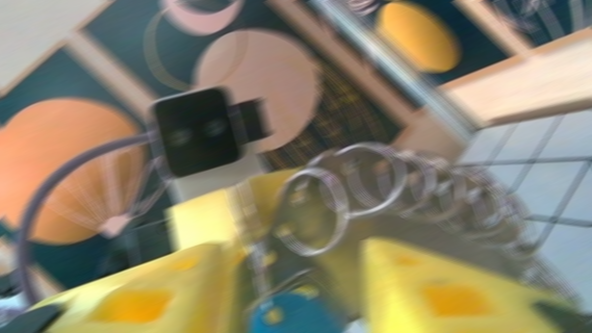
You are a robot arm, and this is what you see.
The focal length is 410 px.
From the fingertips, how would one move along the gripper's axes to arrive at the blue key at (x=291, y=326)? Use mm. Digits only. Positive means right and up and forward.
[0, -27, 3]

